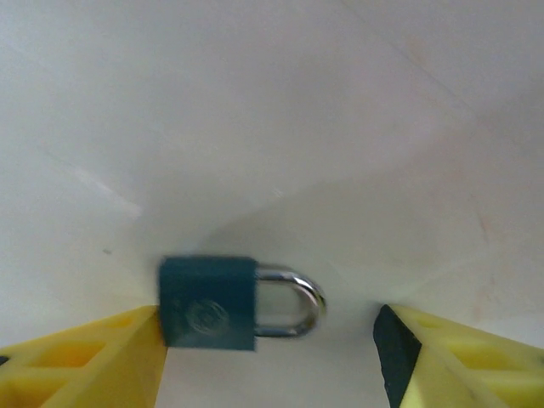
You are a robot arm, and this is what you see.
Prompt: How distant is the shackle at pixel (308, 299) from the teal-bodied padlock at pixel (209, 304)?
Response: 2.6 cm.

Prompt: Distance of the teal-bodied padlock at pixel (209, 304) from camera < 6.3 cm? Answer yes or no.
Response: No.

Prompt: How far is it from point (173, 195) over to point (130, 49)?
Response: 3.5 cm.

